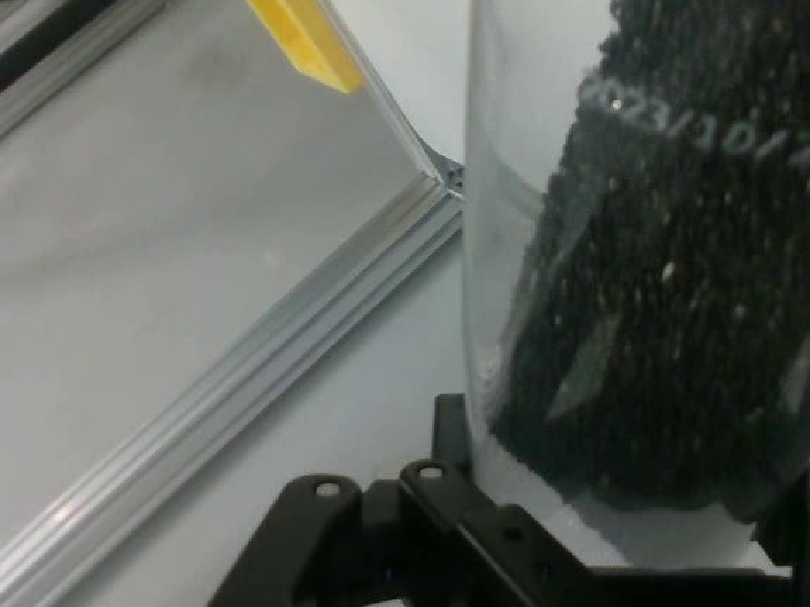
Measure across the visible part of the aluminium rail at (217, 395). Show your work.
Physical span: about 6.8 cm
Edges: (200, 377), (245, 425)
Apparent span = sqrt((245 - 200)^2 + (425 - 377)^2) = 66 px
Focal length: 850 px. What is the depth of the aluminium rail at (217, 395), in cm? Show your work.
Depth = focal length * physical span / apparent span = 850 * 6.8 / 66 = 87.6 cm
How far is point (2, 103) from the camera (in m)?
1.486
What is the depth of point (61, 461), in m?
0.952
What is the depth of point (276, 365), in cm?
88.5
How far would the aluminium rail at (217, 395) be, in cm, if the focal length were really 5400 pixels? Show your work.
Depth = focal length * physical span / apparent span = 5400 * 6.8 / 66 = 556.4 cm
